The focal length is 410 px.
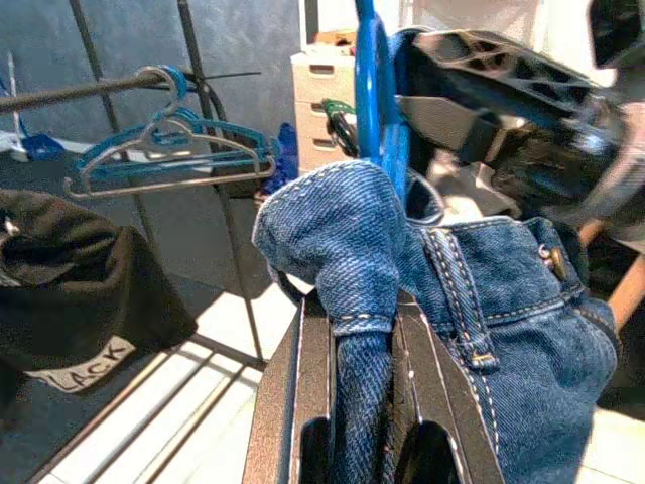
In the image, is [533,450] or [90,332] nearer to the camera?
[533,450]

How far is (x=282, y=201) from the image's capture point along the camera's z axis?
0.306ft

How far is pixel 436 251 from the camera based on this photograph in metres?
0.129

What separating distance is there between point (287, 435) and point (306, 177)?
0.053 m

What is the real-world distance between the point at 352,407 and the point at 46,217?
45.7 cm

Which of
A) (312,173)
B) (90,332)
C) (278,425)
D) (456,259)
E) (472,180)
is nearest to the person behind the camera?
(278,425)

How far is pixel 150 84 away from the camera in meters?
0.579

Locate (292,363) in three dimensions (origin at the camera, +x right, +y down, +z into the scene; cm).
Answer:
(-0.6, 2.2, 7.4)

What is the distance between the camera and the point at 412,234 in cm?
12.7

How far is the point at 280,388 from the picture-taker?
7.1cm

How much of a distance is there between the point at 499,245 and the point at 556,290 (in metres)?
0.027

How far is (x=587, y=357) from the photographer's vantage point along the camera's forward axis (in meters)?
0.135

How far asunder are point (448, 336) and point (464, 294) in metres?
0.013

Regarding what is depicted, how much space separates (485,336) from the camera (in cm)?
12.4

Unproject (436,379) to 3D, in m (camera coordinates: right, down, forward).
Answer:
(0.019, 0.024, 0.072)

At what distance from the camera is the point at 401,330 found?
0.264 feet

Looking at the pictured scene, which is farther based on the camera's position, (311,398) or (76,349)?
(76,349)

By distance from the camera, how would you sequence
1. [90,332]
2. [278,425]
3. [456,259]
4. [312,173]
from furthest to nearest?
[90,332] → [456,259] → [312,173] → [278,425]

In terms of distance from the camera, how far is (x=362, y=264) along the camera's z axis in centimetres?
8.4

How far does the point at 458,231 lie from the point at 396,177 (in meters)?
0.027

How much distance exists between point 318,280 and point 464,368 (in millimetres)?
61

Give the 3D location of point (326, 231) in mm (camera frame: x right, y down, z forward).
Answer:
(0, -2, 88)
